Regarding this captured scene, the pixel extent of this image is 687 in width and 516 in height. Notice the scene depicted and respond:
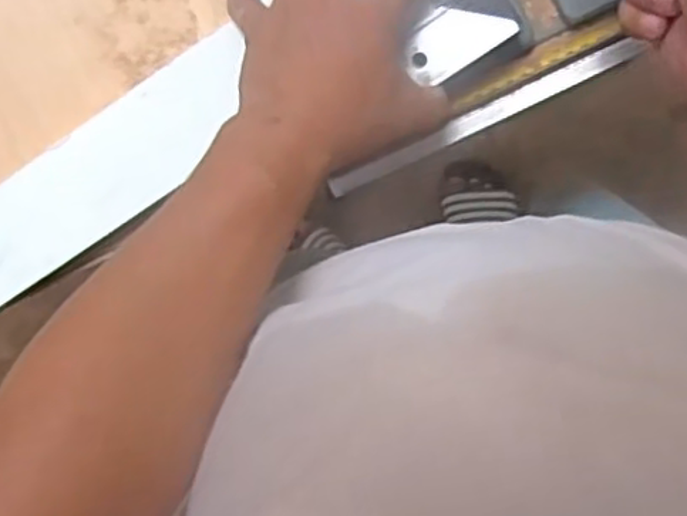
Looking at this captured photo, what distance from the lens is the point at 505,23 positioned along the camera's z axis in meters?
0.487

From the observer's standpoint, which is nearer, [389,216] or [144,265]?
[144,265]

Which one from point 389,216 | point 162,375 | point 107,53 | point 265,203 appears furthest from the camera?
point 389,216

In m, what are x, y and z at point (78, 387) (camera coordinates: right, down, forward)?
(-0.103, 0.050, 0.338)

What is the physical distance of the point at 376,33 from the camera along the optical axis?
1.439ft

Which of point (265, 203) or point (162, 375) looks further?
point (265, 203)

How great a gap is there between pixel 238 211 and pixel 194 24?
18.8 centimetres

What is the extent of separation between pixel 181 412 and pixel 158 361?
24 millimetres

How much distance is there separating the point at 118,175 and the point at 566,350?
1.110 ft

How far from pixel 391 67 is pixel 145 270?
0.166 metres

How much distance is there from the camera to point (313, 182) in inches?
16.85

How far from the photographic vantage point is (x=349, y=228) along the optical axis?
133.9 cm

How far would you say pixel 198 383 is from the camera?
0.374 metres

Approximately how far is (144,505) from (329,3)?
26.0 centimetres

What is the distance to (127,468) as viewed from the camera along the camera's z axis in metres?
0.341

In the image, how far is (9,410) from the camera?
33.2cm

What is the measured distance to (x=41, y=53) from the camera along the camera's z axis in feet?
1.767

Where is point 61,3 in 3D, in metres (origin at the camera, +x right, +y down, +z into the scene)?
(-0.180, -0.162, 0.532)

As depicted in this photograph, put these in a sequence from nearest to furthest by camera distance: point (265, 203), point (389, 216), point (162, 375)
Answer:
point (162, 375) < point (265, 203) < point (389, 216)

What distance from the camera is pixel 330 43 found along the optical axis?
1.431 feet

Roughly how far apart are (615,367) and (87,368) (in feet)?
0.649

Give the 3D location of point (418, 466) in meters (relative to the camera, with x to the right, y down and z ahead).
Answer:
(0.021, 0.058, 0.253)
